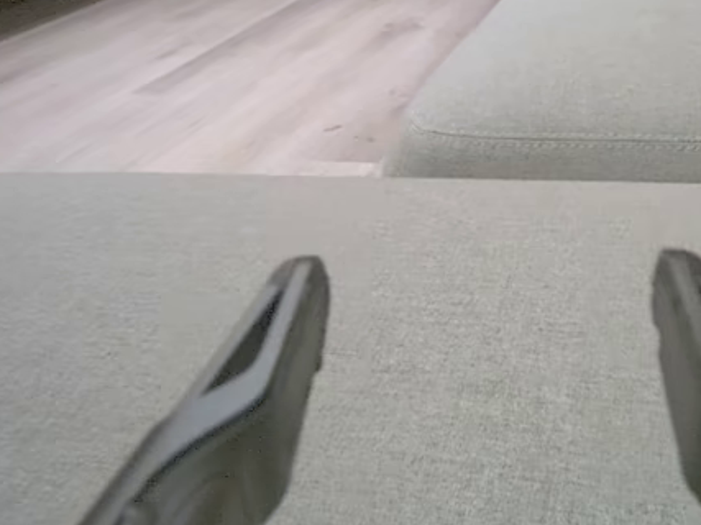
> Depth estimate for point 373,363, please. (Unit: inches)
11.4 inches
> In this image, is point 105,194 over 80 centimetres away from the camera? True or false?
False
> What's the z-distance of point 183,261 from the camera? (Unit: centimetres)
37.9 centimetres
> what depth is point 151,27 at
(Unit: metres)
2.405 metres
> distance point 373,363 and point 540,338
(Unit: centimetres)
6.0 centimetres
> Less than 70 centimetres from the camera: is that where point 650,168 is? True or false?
True
